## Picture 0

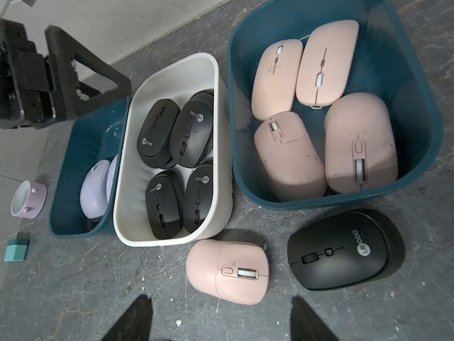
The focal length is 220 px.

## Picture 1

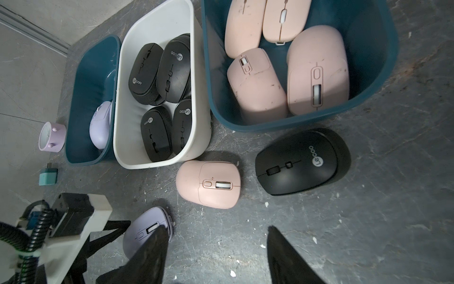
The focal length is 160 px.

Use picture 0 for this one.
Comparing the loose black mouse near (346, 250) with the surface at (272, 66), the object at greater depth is the surface at (272, 66).
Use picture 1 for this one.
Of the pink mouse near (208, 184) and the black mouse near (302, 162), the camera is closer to the black mouse.
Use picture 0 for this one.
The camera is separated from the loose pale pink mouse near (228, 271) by 23 centimeters.
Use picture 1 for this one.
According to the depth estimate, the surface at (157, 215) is 26 centimeters from the camera.
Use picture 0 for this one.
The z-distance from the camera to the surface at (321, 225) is 22 centimeters.
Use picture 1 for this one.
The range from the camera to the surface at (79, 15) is 51 centimeters.
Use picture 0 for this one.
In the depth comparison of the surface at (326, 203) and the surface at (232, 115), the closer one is the surface at (326, 203).
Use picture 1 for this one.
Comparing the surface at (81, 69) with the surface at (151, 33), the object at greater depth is the surface at (81, 69).
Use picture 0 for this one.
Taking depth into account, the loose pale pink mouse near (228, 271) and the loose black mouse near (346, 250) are 12 centimeters apart.
